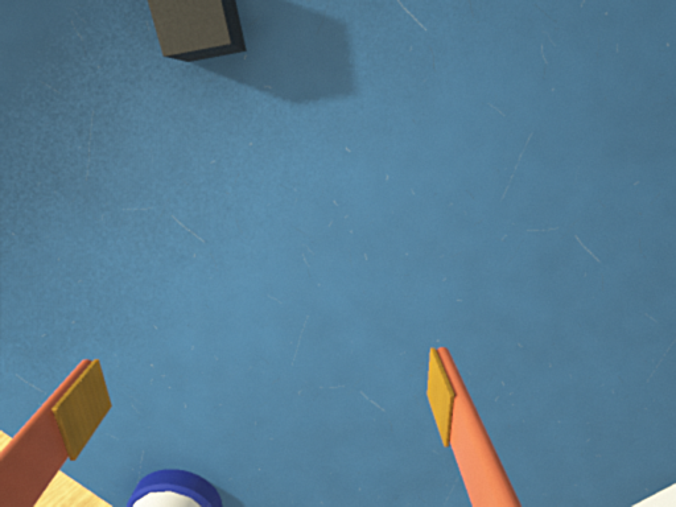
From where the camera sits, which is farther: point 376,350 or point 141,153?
point 376,350

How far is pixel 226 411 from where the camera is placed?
38.5 centimetres

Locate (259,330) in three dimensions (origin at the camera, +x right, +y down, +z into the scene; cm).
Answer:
(-6.7, 6.6, 35.4)

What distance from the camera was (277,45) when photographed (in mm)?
278

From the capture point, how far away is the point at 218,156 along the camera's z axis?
0.304 meters

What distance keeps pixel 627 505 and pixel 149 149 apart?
1.798ft

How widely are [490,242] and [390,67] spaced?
14.9cm

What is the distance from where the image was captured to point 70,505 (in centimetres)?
139.0

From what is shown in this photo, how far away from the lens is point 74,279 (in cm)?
34.1

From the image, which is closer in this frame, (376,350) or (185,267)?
(185,267)

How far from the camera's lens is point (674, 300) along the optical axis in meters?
0.337

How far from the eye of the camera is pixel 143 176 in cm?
31.0

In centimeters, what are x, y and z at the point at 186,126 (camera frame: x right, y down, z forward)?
(-10.8, -9.1, 29.7)

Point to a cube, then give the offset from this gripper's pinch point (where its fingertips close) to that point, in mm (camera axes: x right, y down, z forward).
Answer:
[197, 28], offset (-64, -158, 142)

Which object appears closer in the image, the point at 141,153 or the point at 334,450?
the point at 141,153

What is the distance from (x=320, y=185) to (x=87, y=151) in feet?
0.562

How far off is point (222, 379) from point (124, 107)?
0.768 ft

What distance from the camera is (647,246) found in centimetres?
32.2
